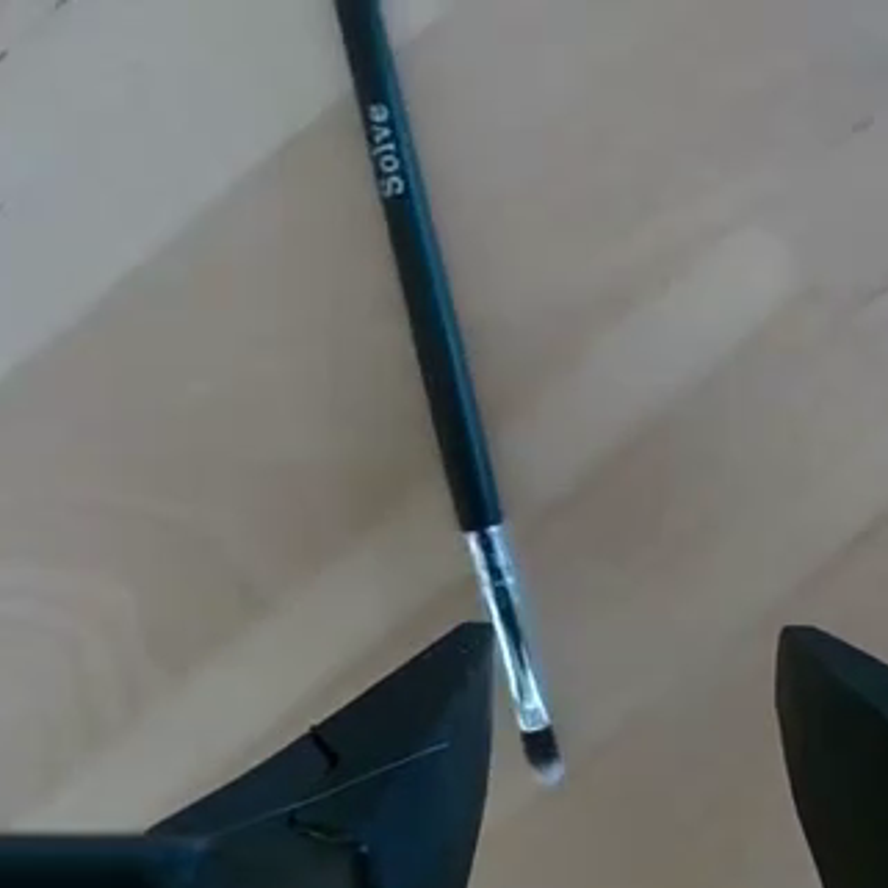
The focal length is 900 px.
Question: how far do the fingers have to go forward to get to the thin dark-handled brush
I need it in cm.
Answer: That'd be 2.5cm.

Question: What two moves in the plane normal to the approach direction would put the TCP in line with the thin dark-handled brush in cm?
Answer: You'd go 2.6cm to the left and 3.7cm up.

